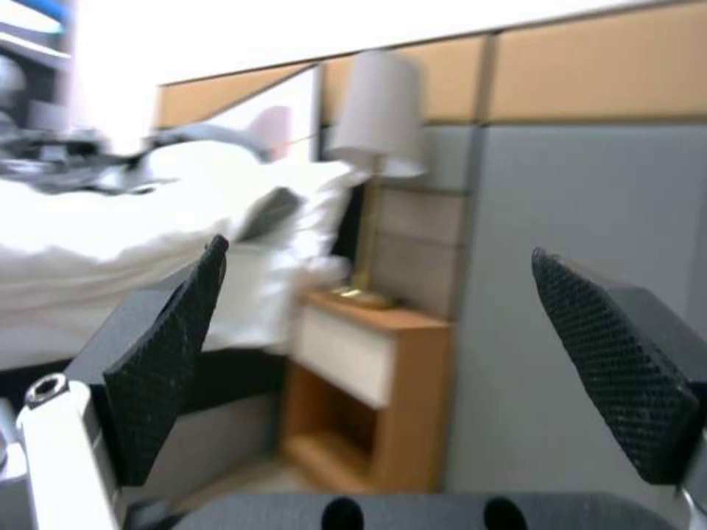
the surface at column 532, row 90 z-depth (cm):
101.3
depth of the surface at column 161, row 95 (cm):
223.7
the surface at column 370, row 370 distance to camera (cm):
91.3
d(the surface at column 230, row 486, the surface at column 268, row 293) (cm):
41.3
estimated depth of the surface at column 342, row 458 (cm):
109.5
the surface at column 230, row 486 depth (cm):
98.8
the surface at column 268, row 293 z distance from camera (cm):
101.8
